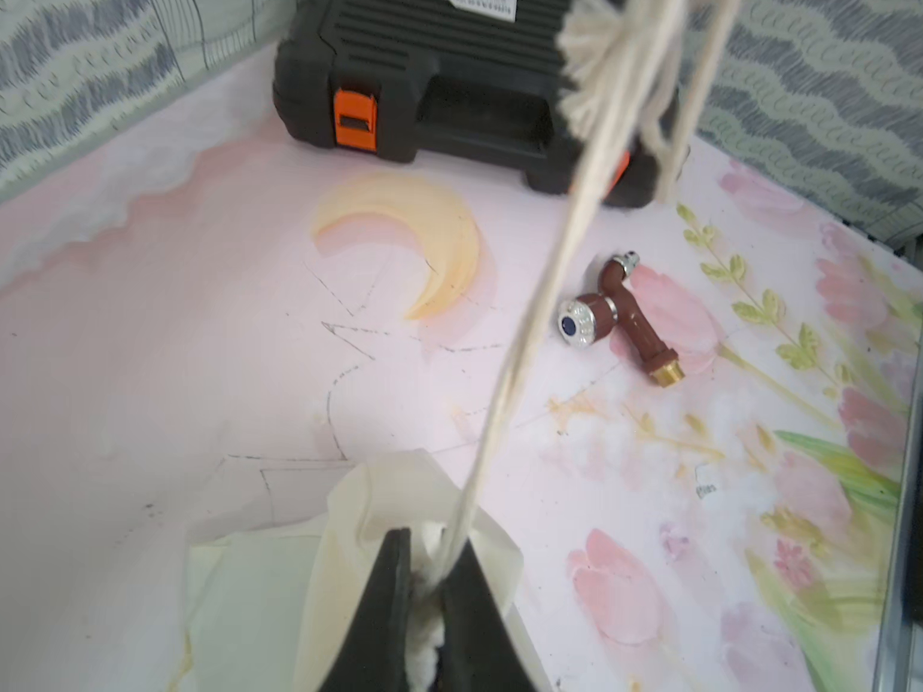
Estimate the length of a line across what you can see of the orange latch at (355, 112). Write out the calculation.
Real size ≈ 4.5 cm
Edge pixels: (355, 92), (355, 147)
Apparent size = 147 − 92 = 55 px
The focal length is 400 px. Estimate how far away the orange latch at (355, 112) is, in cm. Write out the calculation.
Distance = focal length × real size ÷ apparent size = 400 × 4.5 ÷ 55 = 32.7 cm
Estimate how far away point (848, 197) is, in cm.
49.3
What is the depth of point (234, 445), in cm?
28.0
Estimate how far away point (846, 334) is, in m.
0.383
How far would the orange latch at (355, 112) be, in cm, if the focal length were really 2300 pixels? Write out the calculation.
Distance = focal length × real size ÷ apparent size = 2300 × 4.5 ÷ 55 = 188.2 cm
